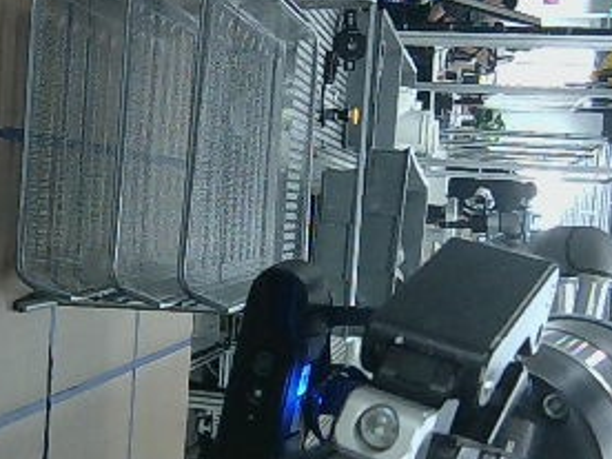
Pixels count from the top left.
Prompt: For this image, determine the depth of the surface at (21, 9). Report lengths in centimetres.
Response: 81.9

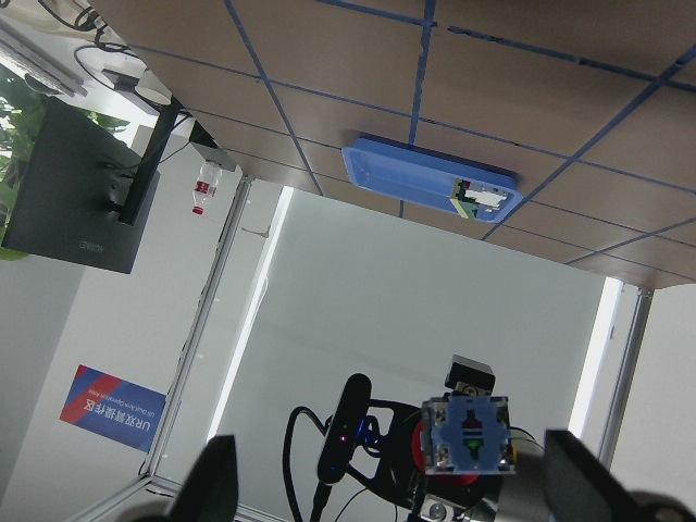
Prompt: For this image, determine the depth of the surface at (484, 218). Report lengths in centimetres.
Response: 107.2

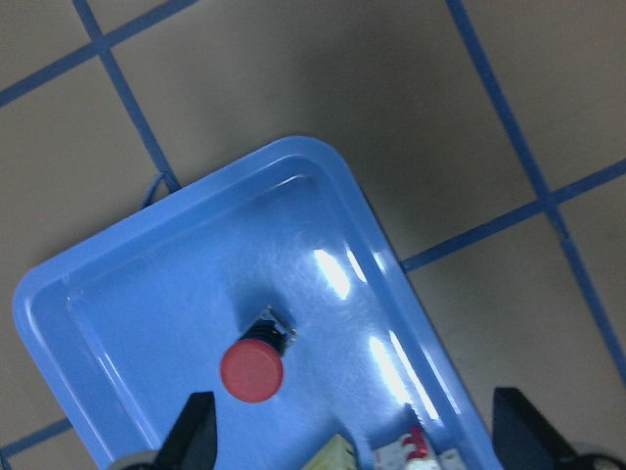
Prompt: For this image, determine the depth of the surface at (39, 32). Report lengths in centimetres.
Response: 30.9

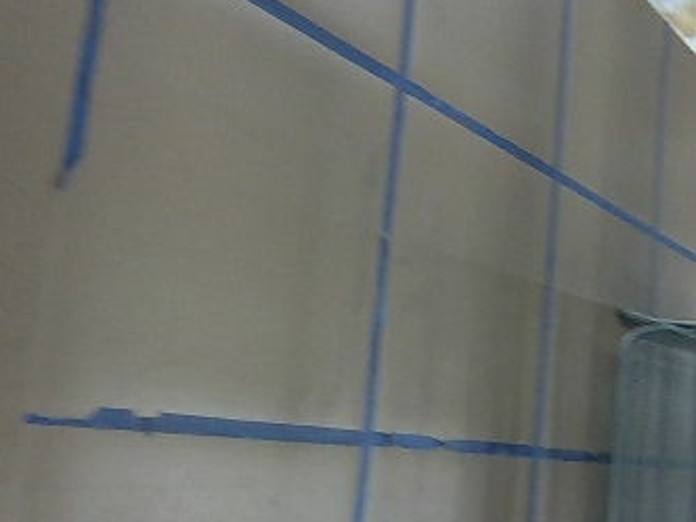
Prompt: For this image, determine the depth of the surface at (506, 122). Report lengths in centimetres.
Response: 81.1

